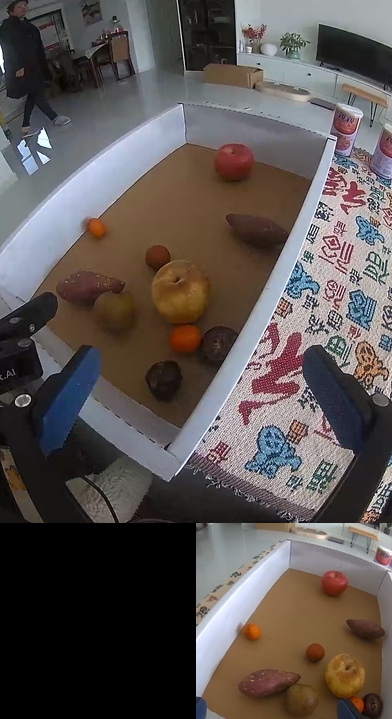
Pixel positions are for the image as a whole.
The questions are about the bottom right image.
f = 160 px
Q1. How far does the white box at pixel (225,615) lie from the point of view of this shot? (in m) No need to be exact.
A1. 0.24

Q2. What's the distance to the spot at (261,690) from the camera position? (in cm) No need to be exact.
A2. 21

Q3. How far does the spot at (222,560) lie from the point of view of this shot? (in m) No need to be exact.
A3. 1.81

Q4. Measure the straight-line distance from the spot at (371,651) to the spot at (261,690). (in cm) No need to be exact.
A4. 24

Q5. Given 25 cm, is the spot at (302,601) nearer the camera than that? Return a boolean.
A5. False

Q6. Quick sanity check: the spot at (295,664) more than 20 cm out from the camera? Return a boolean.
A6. True

